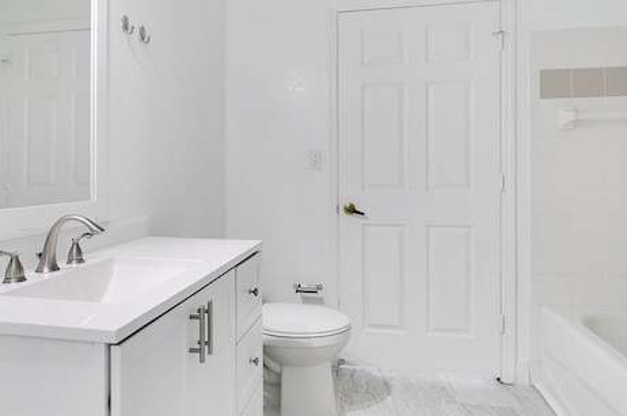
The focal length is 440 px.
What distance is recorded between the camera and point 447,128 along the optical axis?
2.38 metres

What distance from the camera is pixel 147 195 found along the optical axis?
5.75 feet

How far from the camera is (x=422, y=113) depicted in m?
2.39

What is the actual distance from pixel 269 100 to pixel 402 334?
4.94 ft

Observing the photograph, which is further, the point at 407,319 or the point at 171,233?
the point at 407,319

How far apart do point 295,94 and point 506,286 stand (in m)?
1.55

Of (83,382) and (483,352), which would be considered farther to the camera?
(483,352)

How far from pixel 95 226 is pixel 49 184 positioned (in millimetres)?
241

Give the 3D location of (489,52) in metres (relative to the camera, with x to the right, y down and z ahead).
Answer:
(0.92, -0.82, 2.30)

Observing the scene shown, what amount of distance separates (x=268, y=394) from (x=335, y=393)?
1.09 feet

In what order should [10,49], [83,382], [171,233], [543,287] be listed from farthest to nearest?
[543,287], [171,233], [10,49], [83,382]

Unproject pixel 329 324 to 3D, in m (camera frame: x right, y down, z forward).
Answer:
(0.07, 0.50, 1.96)

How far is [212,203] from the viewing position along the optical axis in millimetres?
2411

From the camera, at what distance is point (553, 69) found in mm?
2240

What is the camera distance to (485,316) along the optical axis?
2.41 meters

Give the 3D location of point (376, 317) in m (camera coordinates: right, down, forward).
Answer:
(0.35, 0.60, 2.51)

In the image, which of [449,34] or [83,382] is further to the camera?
[449,34]

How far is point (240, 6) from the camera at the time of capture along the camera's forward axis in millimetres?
2540

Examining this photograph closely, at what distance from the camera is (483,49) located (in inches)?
90.7

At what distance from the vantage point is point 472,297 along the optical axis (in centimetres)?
241

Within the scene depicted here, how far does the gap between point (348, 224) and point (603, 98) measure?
144 cm

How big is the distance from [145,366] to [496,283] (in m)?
2.02

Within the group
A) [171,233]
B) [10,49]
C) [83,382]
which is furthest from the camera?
[171,233]
